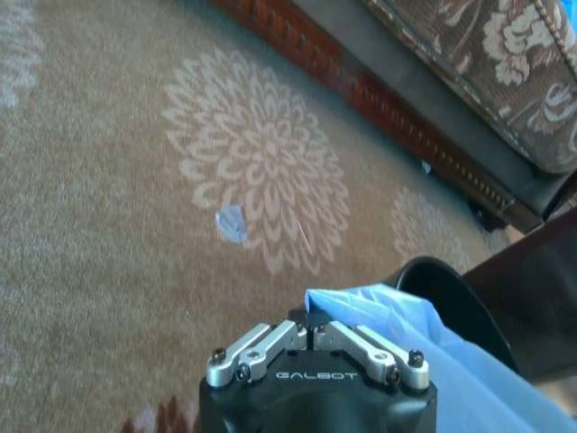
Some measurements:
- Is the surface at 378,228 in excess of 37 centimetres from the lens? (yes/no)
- Yes.
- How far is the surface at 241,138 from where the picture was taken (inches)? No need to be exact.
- About 23 inches.
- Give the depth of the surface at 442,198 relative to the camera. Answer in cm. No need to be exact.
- About 110 centimetres.
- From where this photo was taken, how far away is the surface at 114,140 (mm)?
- About 433 millimetres.
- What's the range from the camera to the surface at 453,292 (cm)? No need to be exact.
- About 32 centimetres.
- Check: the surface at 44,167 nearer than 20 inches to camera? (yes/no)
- Yes.
